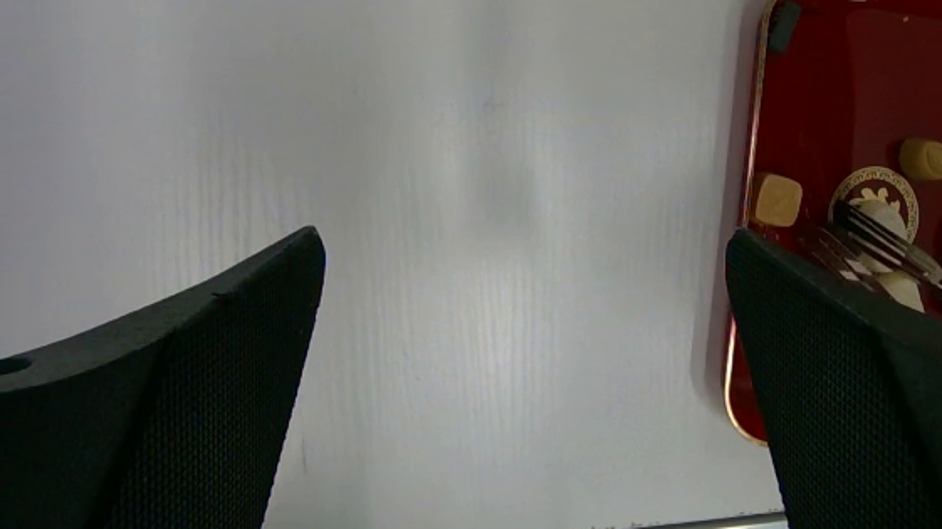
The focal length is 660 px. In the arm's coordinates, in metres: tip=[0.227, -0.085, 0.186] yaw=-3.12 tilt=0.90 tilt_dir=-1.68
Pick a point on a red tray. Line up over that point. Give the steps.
Red tray: pixel (885, 64)
Where the gripper would land: (469, 211)
Error right in the picture ≈ 0.223 m
Error up in the picture ≈ 0.077 m
Picture right, in the arm's axes = (cos(yaw), sin(yaw)) = (cos(-3.12), sin(-3.12)) = (-1.000, -0.022)
Picture up, in the arm's axes = (-sin(yaw), cos(yaw)) = (0.022, -1.000)
Move = error right × picture right + error up × picture up = 0.223 × (-1.000, -0.022) + 0.077 × (0.022, -1.000) = (-0.221, -0.082) m
Goal = tip + move = (0.227, -0.085) + (-0.221, -0.082) = (0.006, -0.167) m
Length of the move = √((-0.221)² + (-0.082)²) = 0.236 m
Already lined up (within 0.02 m)? 0.236 ≥ 0.02, so no
